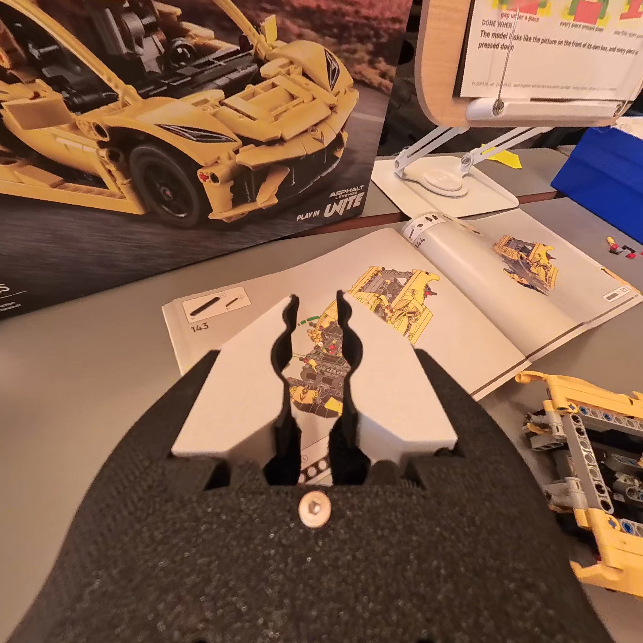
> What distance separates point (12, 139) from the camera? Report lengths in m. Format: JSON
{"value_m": 0.147}
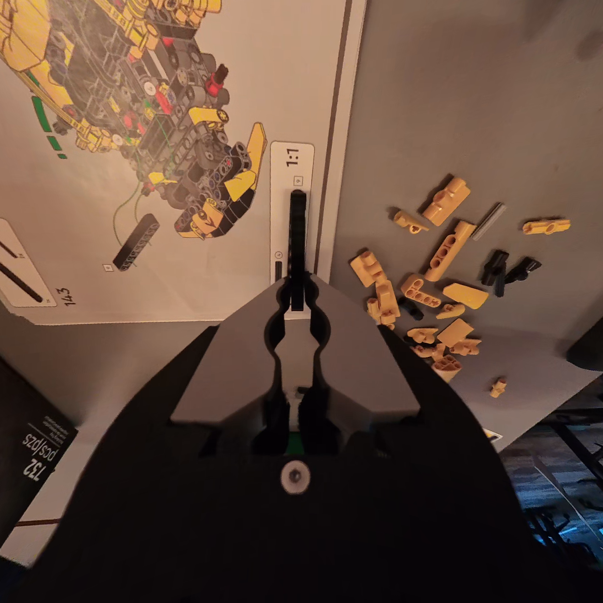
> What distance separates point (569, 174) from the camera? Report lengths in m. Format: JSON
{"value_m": 0.143}
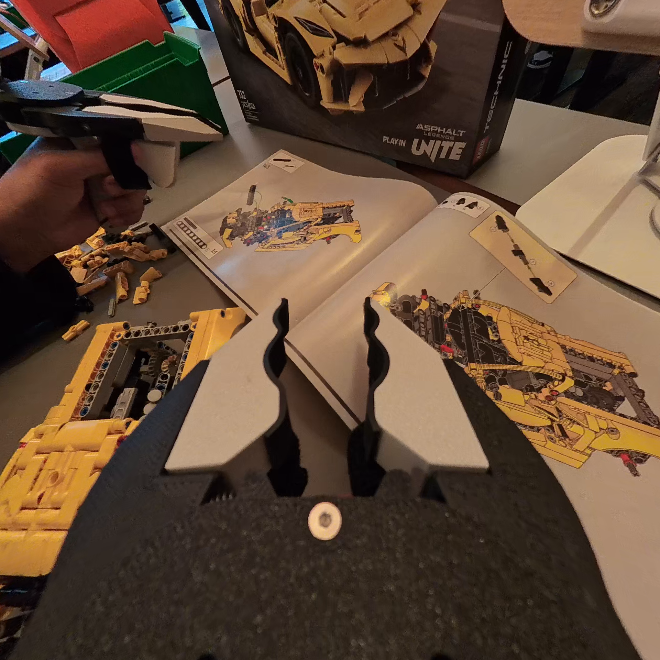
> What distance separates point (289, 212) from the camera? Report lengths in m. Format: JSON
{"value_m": 0.306}
